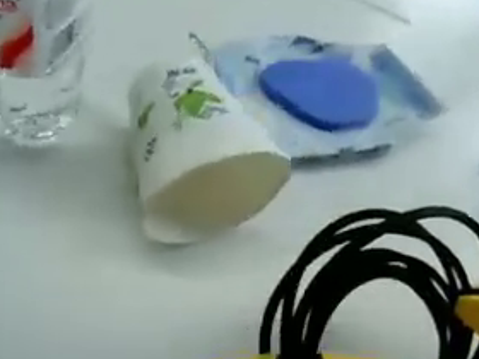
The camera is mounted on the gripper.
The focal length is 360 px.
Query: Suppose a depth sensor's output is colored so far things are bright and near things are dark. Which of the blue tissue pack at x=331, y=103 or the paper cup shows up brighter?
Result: the blue tissue pack
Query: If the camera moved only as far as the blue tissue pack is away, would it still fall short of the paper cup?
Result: no
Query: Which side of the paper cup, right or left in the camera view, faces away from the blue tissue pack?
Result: left
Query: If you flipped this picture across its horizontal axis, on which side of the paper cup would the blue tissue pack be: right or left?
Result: right
